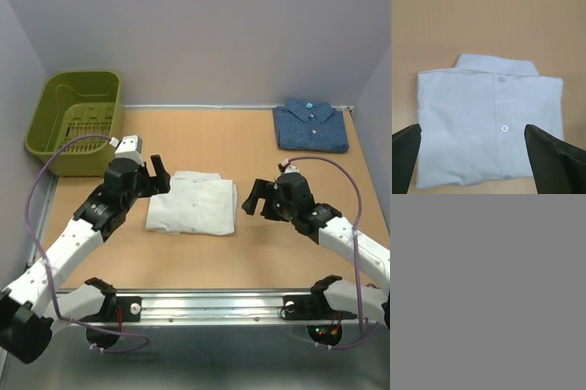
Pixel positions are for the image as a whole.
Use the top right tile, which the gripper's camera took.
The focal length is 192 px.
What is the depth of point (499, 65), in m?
0.38
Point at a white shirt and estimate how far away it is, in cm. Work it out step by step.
Pixel: (491, 122)
Edges: (490, 56), (490, 180)
Size in the image = 180 - 56 = 124 px
True size ≈ 22.8 cm
Distance = focal length · true size / size in the image = 192 · 22.8 / 124 = 35.3 cm
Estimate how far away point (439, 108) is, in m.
0.31
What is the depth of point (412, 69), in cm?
33.3
